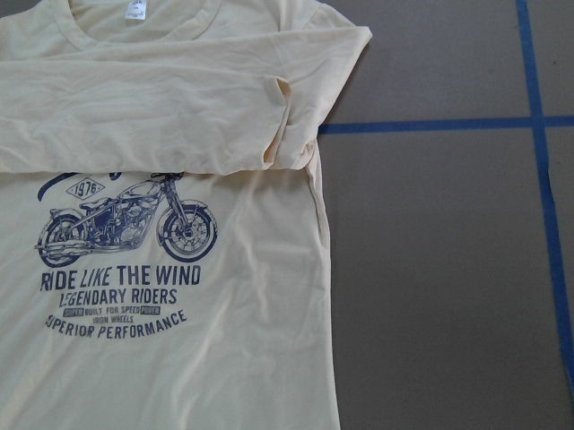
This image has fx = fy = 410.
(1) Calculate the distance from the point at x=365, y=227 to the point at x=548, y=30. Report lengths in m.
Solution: 0.247 m
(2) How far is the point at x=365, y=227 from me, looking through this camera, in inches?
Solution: 13.7 in
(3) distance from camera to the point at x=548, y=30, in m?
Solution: 0.372 m
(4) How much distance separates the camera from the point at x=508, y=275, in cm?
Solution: 32.5 cm
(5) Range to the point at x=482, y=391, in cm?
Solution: 30.7 cm
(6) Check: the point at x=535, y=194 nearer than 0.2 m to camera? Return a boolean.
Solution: false
